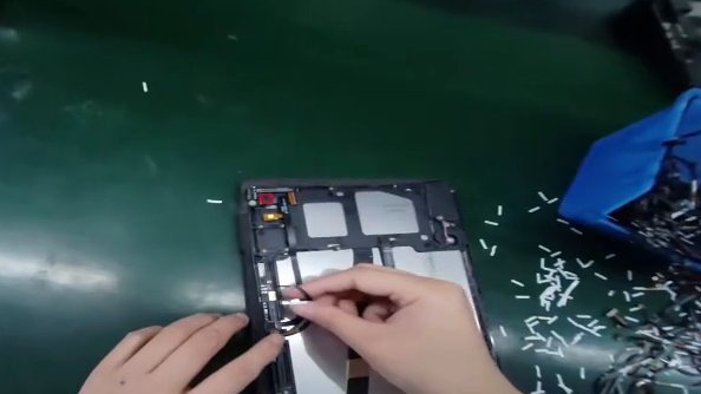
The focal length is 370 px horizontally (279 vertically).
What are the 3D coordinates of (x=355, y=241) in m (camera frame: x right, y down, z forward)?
(0.004, 0.039, 0.253)

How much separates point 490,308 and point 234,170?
8.84 inches

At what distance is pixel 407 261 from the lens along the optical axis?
10.33 inches

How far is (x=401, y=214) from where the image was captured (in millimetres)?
279

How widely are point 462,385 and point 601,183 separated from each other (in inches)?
9.25

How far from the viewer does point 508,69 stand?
0.435m

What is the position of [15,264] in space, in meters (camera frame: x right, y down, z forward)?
(-0.202, 0.047, 0.176)

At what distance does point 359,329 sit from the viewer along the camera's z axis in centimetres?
17.6

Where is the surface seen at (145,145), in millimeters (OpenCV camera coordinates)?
(-141, -51, 252)

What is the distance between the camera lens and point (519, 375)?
10.44 inches

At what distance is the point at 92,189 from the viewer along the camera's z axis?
220mm

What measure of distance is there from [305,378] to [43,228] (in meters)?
0.208

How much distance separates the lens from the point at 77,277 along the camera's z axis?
0.610 feet

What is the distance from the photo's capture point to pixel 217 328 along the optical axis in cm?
16.9

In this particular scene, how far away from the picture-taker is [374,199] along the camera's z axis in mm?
276
